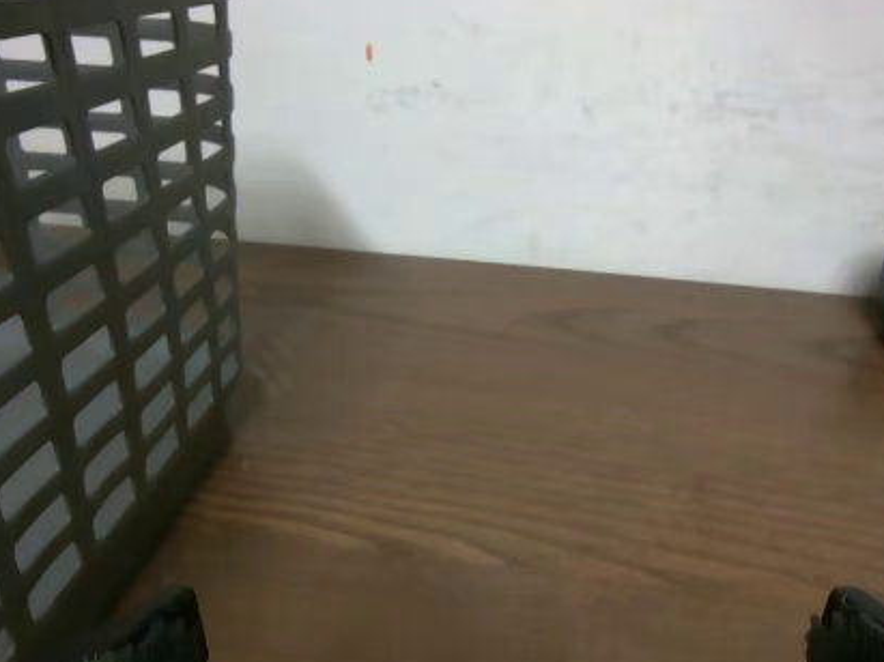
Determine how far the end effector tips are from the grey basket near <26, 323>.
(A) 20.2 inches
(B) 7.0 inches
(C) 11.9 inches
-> B
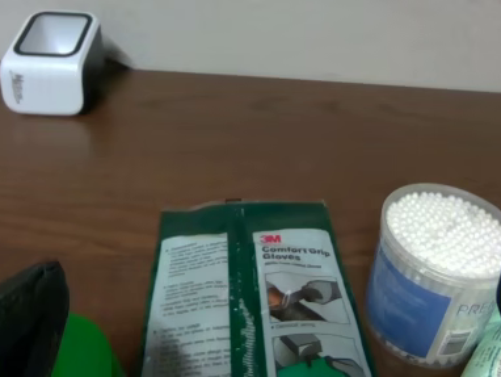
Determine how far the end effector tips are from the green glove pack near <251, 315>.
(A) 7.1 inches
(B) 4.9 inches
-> A
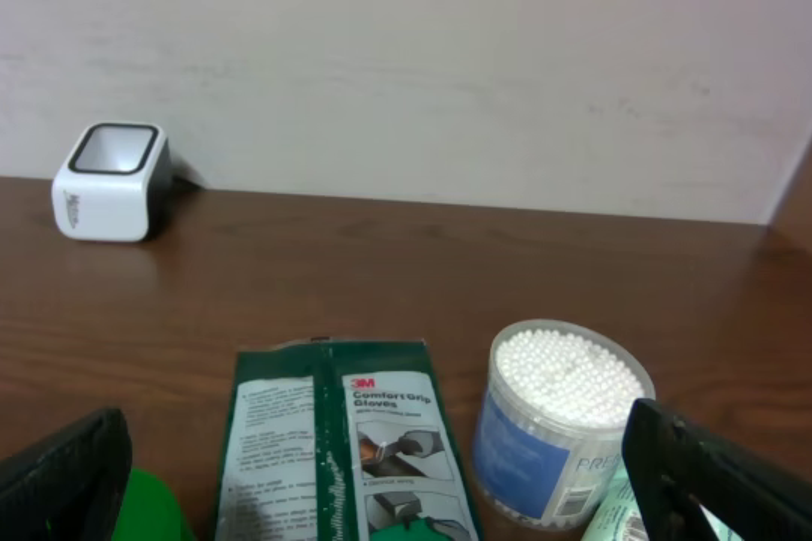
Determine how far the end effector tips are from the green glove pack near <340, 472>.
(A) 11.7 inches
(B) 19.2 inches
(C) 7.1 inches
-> C
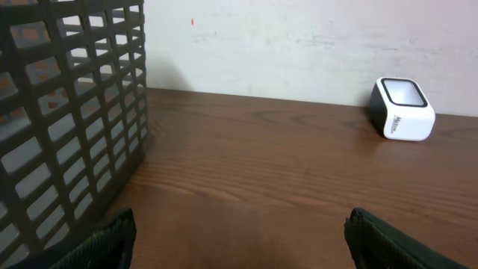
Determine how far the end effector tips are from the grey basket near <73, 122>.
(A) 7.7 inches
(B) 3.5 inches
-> A
